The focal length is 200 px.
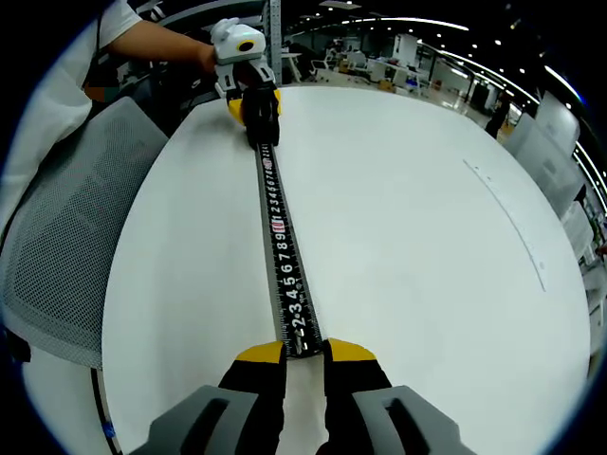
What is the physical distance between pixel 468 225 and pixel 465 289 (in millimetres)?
88

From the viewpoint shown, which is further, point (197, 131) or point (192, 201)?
point (197, 131)

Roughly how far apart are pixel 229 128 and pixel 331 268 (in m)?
0.313

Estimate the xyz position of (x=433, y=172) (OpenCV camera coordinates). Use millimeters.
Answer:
(178, -95, 228)

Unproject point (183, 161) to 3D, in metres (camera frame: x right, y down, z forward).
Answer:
(-0.178, -0.115, 0.237)

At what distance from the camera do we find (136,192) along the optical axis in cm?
24.2

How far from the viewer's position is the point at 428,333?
124 millimetres

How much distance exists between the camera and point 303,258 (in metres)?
0.158

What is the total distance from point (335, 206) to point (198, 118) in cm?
42.6

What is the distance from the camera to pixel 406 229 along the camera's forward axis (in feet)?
0.575

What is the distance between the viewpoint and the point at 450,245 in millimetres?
166

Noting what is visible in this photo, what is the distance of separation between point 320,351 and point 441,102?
495.9 cm

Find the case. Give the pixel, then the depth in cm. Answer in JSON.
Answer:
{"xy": [261, 118], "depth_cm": 23.1}

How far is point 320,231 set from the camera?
172 mm

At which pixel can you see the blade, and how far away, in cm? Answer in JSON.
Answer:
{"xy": [283, 246], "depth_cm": 15.7}

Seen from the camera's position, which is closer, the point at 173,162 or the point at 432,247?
the point at 432,247

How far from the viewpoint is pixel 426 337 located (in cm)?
12.2

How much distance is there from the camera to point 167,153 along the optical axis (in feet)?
0.895

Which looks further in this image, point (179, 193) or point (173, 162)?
point (173, 162)
